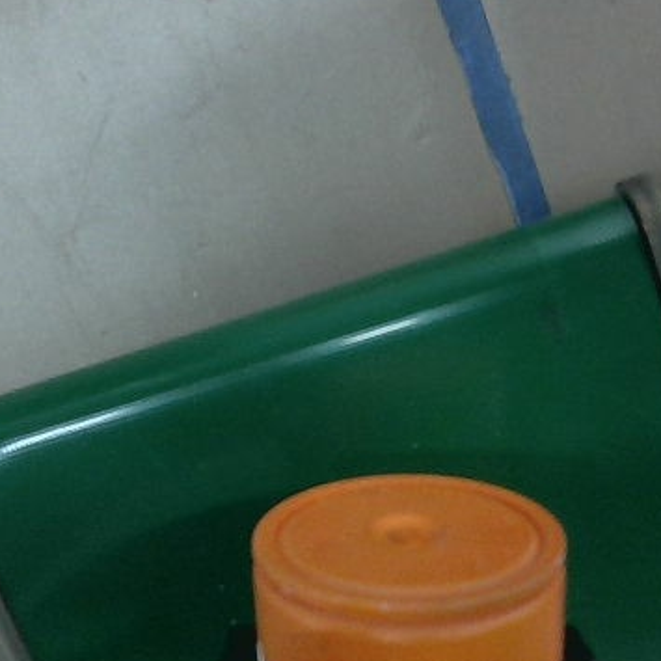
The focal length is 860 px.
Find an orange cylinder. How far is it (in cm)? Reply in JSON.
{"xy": [408, 593], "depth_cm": 11.9}
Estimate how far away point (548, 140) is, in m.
0.217
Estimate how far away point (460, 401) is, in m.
0.163
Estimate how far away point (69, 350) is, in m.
0.245
